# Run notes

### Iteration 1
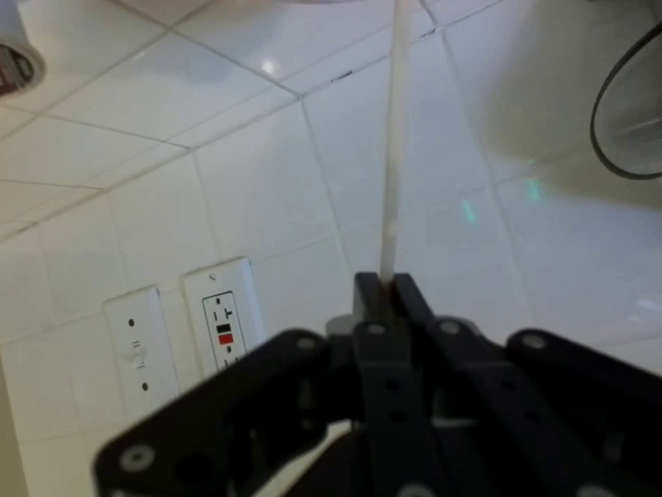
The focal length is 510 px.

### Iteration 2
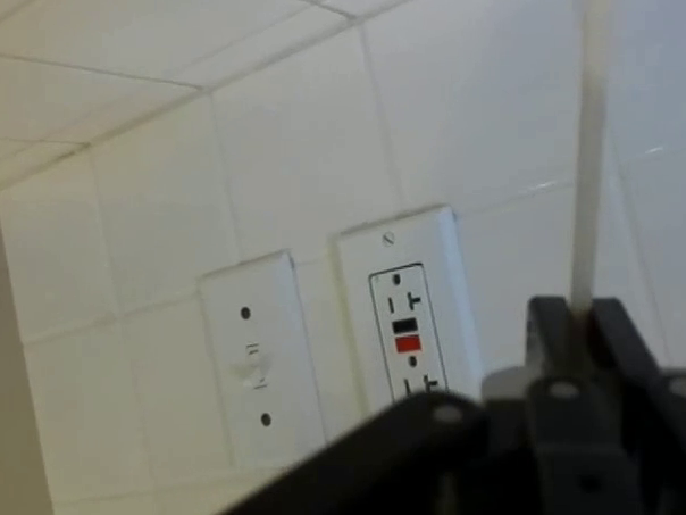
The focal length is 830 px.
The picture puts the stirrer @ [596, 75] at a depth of 16.9cm.
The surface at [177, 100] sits 50.7cm from the camera.
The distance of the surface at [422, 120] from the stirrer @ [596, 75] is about 24.6cm.
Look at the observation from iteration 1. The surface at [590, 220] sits 31.7cm from the camera.
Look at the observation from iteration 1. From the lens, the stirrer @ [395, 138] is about 17.3cm away.
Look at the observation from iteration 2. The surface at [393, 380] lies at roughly 41.7cm from the camera.
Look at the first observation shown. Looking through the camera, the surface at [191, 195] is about 44.3cm away.
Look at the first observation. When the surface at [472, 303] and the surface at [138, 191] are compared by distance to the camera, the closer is the surface at [472, 303].
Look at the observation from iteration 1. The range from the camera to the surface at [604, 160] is 29.9cm.
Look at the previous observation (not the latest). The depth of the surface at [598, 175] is 31.6cm.
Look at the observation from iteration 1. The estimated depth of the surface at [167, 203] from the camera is 45.5cm.
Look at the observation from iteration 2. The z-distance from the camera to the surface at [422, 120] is 41.2cm.
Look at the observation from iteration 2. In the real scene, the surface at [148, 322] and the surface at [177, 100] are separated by 14.0cm, point to point.
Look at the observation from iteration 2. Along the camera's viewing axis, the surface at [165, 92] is 49.2cm out.
